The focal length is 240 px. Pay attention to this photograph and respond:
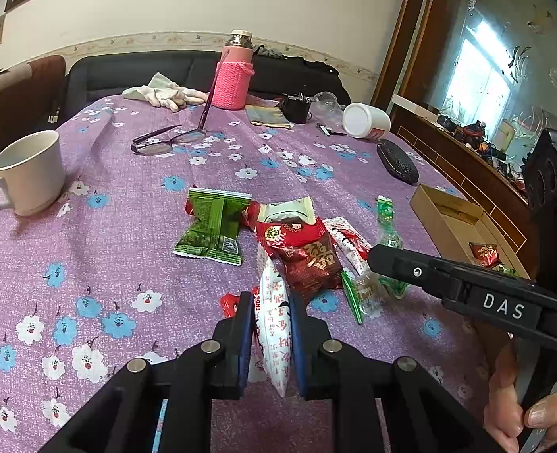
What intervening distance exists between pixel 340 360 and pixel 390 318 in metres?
0.13

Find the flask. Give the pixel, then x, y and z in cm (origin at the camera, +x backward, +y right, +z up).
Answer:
[235,75], at (-43.9, -8.8, 32.0)

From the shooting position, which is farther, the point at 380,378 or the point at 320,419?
the point at 320,419

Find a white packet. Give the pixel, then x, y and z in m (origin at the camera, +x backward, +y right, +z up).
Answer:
[273,333], at (-0.096, -0.002, -0.045)

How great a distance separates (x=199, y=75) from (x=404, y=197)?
1.28 metres

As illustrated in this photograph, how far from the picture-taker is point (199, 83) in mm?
1146

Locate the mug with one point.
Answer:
(31,174)

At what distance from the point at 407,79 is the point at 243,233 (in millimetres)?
1576

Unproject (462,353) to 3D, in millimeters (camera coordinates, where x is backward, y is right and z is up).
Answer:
(-155, 173, -116)

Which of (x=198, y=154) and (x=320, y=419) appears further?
(x=198, y=154)

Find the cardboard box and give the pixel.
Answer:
[451,222]

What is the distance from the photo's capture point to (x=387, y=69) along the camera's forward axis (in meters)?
1.32

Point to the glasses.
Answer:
[166,142]

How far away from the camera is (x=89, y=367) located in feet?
0.30

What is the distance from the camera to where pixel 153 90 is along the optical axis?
1.396ft

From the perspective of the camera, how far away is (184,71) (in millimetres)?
1103

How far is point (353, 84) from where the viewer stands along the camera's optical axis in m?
1.60

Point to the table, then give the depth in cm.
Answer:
(74, 254), 14.2 cm

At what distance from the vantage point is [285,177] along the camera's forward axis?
295mm

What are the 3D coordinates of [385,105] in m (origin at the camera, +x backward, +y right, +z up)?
(-1.480, 0.772, 0.871)

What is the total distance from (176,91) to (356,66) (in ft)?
5.46

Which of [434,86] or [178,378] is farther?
[434,86]

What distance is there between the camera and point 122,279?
146 millimetres
